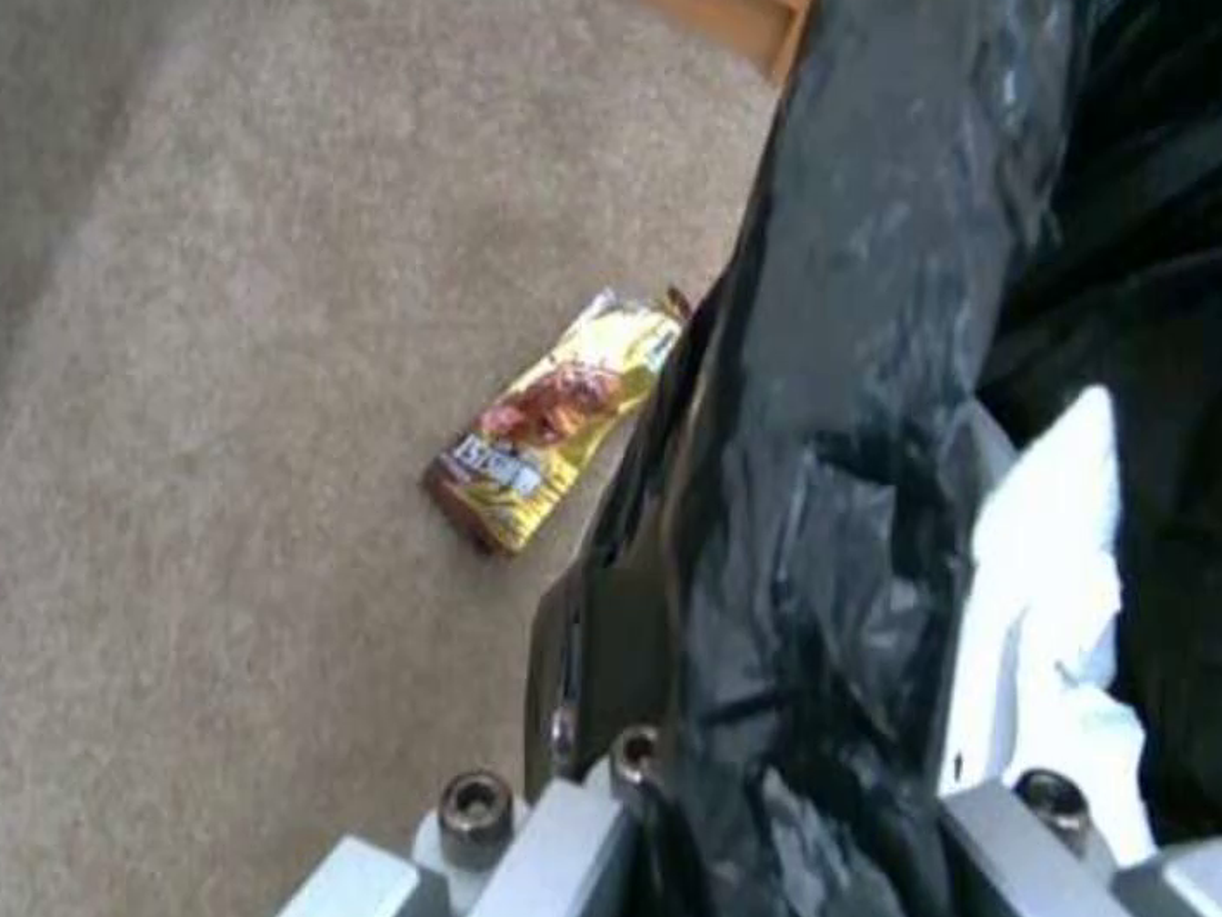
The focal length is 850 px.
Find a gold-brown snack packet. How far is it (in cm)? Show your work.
Pixel: (554, 417)
Endpoints: (522, 375), (605, 442)
Apparent size = sqrt((605 - 522)**2 + (442 - 375)**2) = 107 px
Actual size ~ 6.8 cm
Depth = focal length * actual size / apparent size = 850 * 6.8 / 107 = 54.0 cm
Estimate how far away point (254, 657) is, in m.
0.475
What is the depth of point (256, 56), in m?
0.587
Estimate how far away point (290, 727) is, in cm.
46.9
